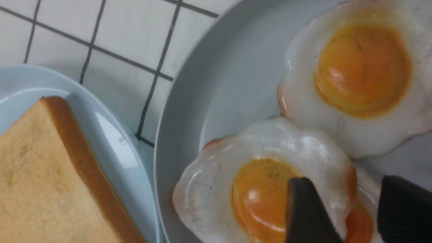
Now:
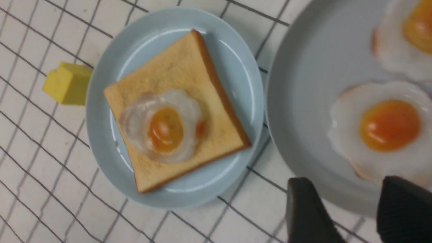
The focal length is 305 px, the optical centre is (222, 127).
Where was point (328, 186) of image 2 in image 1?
out of view
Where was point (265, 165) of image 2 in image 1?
out of view
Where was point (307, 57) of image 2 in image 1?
[204, 124]
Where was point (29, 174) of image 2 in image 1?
out of view
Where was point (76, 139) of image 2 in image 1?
out of view
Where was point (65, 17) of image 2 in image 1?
out of view
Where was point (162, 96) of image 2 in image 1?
[19, 193]
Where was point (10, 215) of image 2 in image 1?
out of view
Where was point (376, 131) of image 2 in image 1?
hidden
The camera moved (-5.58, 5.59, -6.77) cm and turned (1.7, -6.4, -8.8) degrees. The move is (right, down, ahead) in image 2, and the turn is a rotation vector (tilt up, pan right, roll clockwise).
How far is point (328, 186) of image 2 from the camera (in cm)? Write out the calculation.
In image 1: out of view, so can't triangulate
Depth by eye ≈ 22.7 cm
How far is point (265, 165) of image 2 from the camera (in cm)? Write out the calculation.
In image 1: out of view, so can't triangulate
Depth by eye ≈ 25.7 cm
